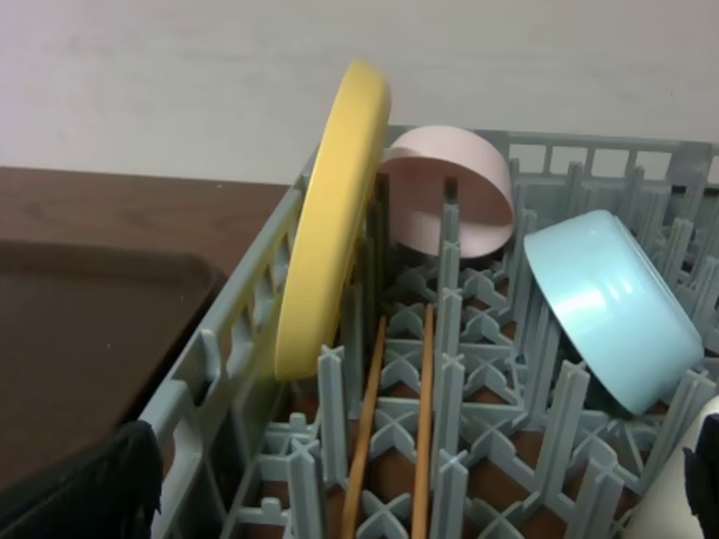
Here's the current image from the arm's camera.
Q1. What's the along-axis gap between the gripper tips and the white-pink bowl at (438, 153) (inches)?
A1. 12 in

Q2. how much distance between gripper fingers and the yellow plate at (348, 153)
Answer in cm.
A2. 17 cm

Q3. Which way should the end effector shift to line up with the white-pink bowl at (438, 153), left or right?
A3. Right

